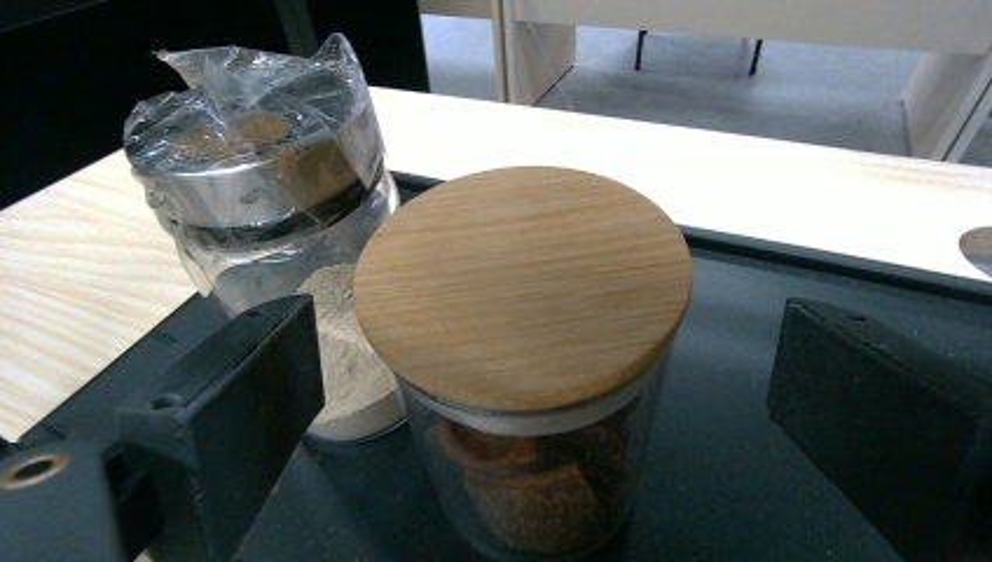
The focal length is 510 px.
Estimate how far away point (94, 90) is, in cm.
73.3
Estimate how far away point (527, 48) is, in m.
1.609
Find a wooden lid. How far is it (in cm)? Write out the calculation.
Position in the image: (525, 272)
Edge pixels: (354, 290), (689, 290)
Span in pixels = 689 − 354 = 335 px
Physical span ≈ 6.4 cm
Distance from the camera = focal length × physical span ÷ span in pixels = 510 × 6.4 ÷ 335 = 9.7 cm
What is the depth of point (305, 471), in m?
0.167
